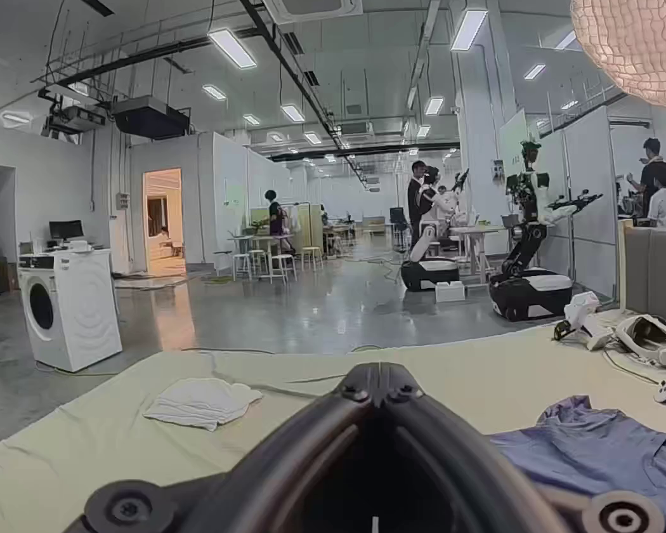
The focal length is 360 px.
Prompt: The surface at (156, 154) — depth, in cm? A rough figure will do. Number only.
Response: 711

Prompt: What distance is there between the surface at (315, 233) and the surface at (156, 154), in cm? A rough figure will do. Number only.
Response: 395

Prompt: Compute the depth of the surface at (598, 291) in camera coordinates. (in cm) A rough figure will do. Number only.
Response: 280

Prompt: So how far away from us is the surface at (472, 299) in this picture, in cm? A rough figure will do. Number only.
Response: 362

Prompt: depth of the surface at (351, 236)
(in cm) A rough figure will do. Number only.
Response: 759

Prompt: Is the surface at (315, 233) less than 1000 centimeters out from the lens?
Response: Yes.

